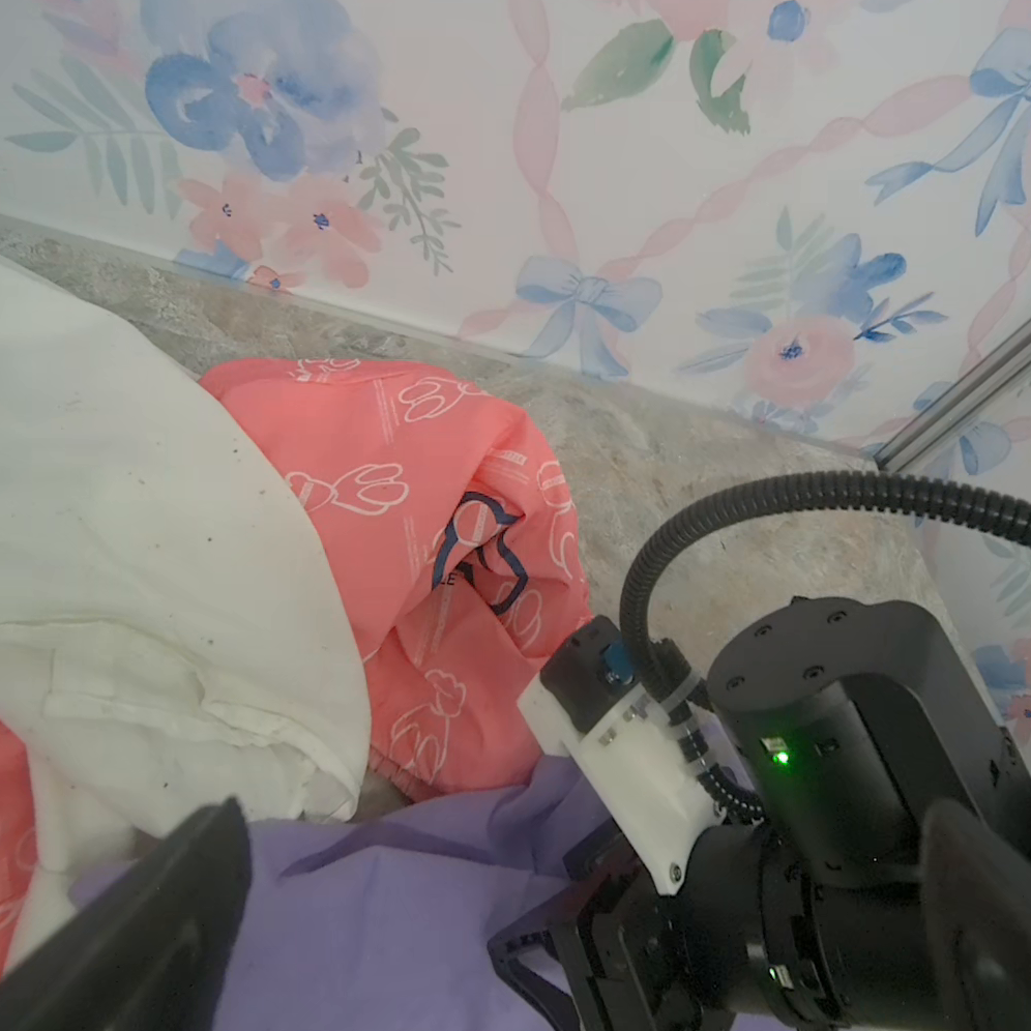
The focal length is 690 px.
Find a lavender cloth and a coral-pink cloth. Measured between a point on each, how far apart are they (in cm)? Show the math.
Lavender cloth: at (378, 906), depth ≈ 30.6 cm
Coral-pink cloth: at (425, 479), depth ≈ 37.6 cm
Offset across the image ≈ 17.2 cm
Depth offset = 37.6 − 30.6 = 7.0 cm
Distance = √(offset across the image² + depth offset²) = √(17.2² + 7.0²) = 18.6 cm
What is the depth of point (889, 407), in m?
0.867
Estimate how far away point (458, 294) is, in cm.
62.8
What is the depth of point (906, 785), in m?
0.169
